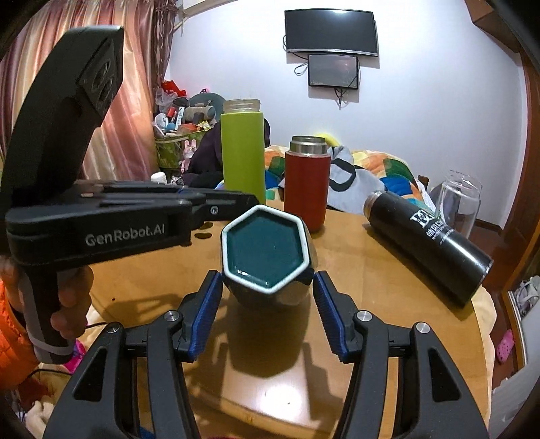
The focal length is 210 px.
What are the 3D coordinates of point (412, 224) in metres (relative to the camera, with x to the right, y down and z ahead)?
(0.177, 0.000, 0.205)

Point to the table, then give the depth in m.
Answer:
(388, 304), 0.168 m

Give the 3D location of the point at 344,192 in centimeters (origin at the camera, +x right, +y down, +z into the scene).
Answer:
(19.7, -7.9, 49.0)

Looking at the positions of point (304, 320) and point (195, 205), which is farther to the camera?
point (304, 320)

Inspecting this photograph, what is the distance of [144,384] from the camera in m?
0.104

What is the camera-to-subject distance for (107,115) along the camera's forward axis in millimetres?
1228

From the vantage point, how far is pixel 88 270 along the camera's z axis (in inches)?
3.24

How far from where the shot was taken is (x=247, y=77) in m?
1.546

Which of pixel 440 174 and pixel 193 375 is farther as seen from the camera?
pixel 440 174

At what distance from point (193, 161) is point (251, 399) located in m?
1.136

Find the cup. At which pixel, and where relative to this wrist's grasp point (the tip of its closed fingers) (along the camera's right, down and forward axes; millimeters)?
(266,256), offset (0, -21, -32)

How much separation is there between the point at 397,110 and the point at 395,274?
5.471 ft

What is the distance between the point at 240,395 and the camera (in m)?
0.106

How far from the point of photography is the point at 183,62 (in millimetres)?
1615

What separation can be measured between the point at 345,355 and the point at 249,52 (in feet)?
6.826

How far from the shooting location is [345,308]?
0.080 metres

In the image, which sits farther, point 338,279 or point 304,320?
point 338,279

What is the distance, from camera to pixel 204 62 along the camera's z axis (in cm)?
156.7

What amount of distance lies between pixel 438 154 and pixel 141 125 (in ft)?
8.737
